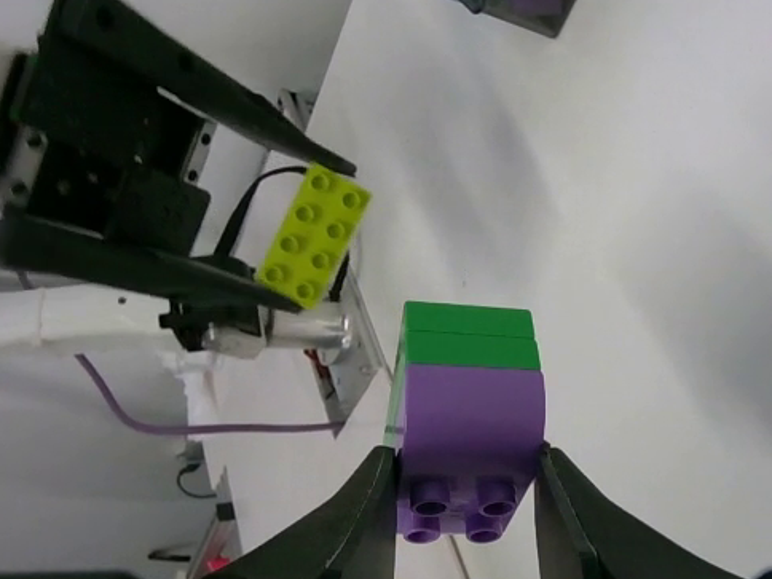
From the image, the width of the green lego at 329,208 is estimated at three centimetres.
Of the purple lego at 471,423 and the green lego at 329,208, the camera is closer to the purple lego.
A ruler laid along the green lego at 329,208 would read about six centimetres.
